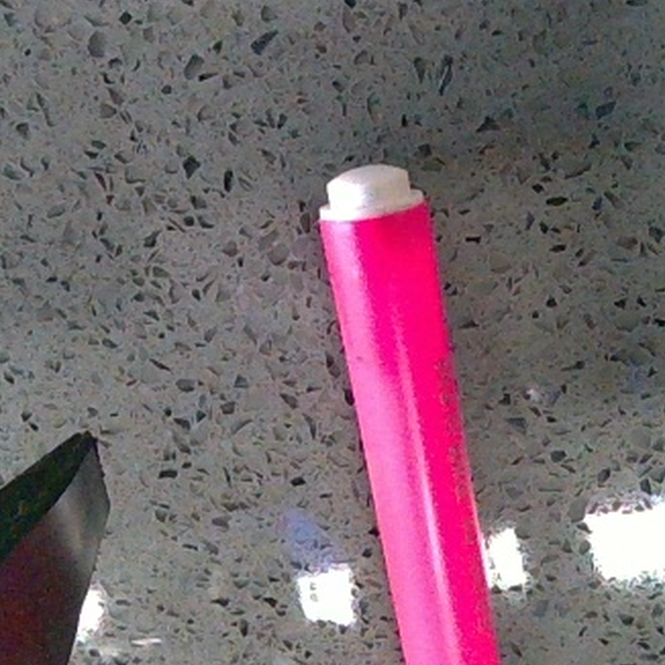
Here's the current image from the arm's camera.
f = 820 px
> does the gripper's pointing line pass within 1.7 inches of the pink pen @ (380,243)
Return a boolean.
true
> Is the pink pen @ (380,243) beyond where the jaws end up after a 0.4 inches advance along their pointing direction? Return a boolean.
true
